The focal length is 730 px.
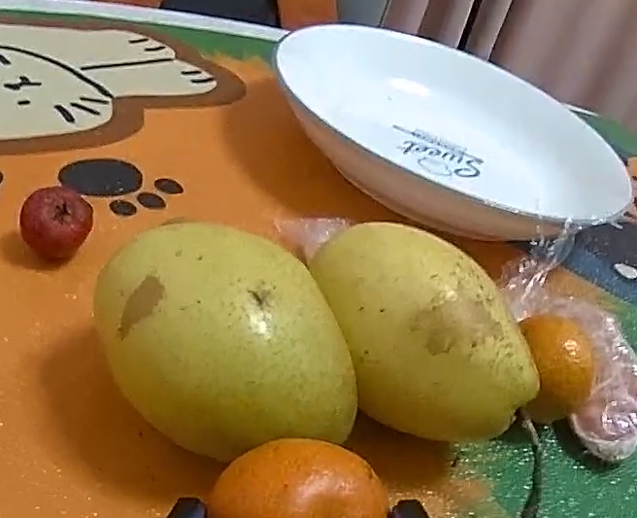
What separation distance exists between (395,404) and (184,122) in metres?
0.21

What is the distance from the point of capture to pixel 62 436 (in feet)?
0.64

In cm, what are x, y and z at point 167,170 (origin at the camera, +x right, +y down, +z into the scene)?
(-6.9, -4.1, 32.5)

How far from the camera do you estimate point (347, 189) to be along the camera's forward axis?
354 millimetres

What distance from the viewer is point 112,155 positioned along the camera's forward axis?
322mm

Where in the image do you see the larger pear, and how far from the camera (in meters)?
(225,345), 0.174 meters

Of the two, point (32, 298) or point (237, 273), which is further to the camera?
point (32, 298)

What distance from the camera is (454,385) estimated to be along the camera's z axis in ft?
0.66

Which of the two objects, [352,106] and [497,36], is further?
[497,36]

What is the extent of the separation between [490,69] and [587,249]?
14.6cm

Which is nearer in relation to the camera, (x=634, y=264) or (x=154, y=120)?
(x=154, y=120)

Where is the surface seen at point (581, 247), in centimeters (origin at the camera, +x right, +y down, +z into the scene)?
(14.5, -0.9, 38.3)

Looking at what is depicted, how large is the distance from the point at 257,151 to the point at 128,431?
7.48 inches

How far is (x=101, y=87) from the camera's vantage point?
0.37 metres

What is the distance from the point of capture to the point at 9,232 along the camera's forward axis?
0.26 m

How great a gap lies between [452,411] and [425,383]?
12 millimetres

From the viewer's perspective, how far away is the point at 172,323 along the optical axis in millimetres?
176

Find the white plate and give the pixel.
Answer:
(504, 203)

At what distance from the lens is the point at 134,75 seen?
15.55 inches
